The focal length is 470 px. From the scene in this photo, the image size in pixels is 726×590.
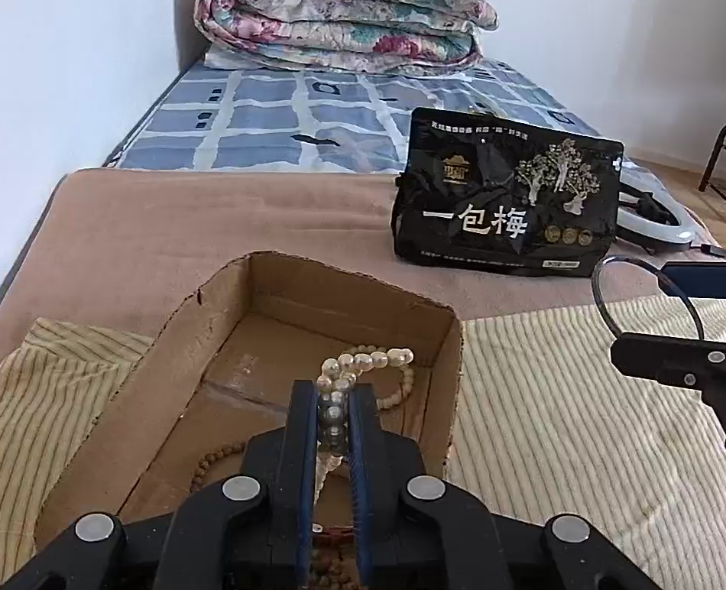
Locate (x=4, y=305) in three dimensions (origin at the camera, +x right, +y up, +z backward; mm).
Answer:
(-319, -13, -334)

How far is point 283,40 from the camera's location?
972 millimetres

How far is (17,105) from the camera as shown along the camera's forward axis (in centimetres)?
35.6

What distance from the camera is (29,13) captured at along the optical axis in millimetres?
332

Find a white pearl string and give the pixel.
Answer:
[360,366]

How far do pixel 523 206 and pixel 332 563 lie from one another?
364 millimetres

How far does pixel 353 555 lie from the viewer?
23.5 centimetres

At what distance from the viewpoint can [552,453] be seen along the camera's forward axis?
30.8 centimetres

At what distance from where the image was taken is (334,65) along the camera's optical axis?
3.422 feet

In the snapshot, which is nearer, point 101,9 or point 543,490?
point 543,490

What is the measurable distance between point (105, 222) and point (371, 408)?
445mm

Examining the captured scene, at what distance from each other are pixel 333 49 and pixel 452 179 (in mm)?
771

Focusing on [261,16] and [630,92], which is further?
[630,92]

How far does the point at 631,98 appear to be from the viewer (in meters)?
1.66

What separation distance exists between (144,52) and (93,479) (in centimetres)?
80.4

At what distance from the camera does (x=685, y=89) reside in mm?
1624

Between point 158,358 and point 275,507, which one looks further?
point 158,358

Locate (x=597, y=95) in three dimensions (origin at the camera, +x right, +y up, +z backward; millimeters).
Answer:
(981, 805, -1648)
